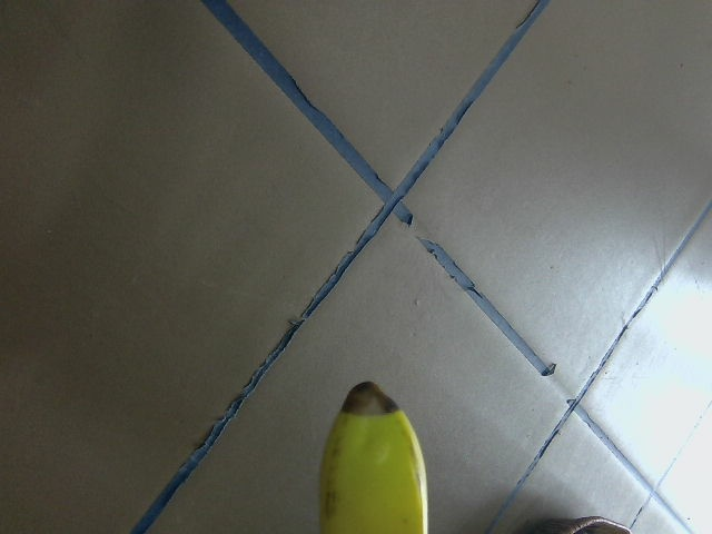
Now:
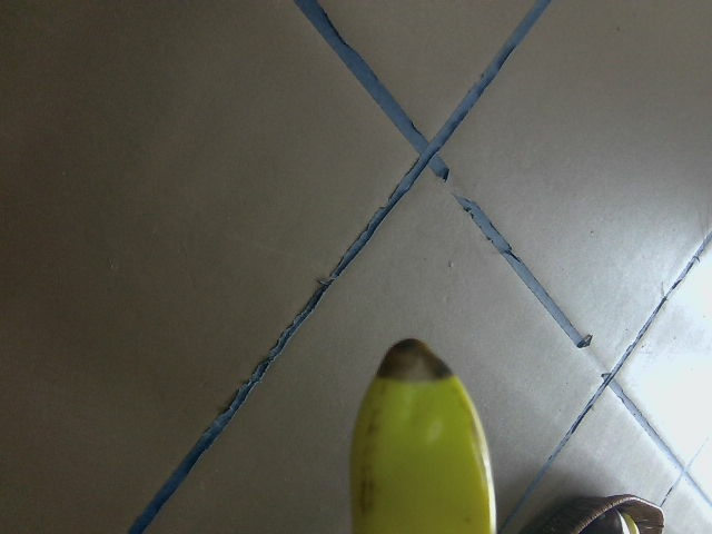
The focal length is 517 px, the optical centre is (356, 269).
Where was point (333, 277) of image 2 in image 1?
[303, 318]
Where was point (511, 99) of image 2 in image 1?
[470, 150]
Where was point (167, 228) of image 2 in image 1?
[145, 278]
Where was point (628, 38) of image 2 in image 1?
[579, 90]
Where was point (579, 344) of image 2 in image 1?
[543, 372]
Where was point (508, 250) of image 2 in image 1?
[472, 287]
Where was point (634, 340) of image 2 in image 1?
[598, 367]
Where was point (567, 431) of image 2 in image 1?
[535, 455]
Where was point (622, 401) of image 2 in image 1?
[588, 425]
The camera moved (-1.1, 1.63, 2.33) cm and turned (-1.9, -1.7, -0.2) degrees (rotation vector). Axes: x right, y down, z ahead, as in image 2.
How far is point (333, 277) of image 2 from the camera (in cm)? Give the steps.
Same point in image 1: (303, 318)
Lens distortion: small
With the camera's turn undone = (303, 318) rotated by (1.9, 1.7, 0.2) degrees = (318, 300)
Disparity in y = 300 − 277 = 23 px
Pixels from centre = 300 − 269 = 31 px
Depth = (focal length × move down − pixels from centre × move ahead) / disparity = (517 × 1.63 − 31 × 2.33) / 23 = (842.71 − 72.23) / 23 = 770.48 / 23 = 33.5 cm
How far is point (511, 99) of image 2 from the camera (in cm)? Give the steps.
Same point in image 1: (470, 150)
Lens distortion: small
With the camera's turn undone = (470, 150) rotated by (1.9, 1.7, 0.2) degrees = (488, 131)
Disparity in y = 131 − 99 = 32 px
Pixels from centre = 131 − 269 = -138 px
Depth = (focal length × move down − pixels from centre × move ahead) / disparity = (517 × 1.63 − (-138) × 2.33) / 32 = (842.71 − (-321.54)) / 32 = 1164.25 / 32 = 36.4 cm
